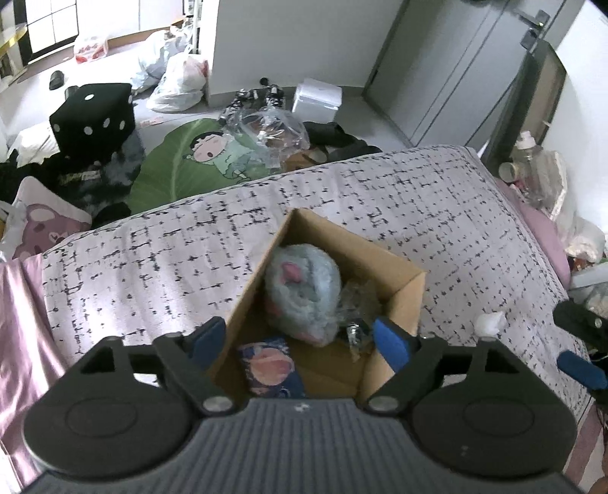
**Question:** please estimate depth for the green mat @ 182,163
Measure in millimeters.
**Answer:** 955

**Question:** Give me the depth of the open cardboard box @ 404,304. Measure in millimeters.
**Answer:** 283

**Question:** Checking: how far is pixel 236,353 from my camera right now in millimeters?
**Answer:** 267

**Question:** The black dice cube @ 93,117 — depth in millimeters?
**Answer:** 696

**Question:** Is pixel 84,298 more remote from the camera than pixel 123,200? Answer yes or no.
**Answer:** No

